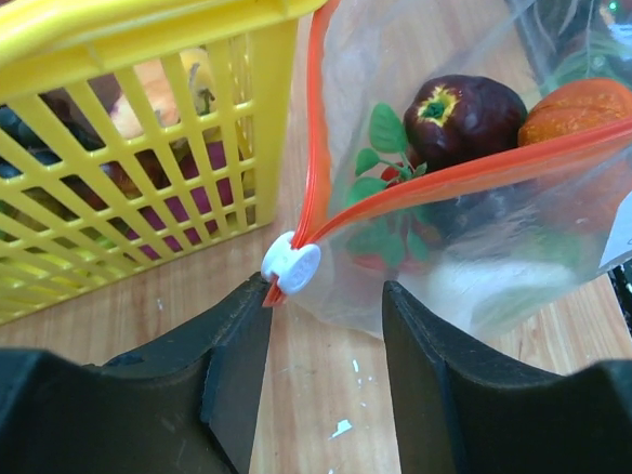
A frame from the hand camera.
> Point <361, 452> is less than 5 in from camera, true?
No.
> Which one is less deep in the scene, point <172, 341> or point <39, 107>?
Point <172, 341>.
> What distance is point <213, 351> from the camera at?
Approximately 3.3 in.
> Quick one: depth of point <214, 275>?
Approximately 12.9 in.
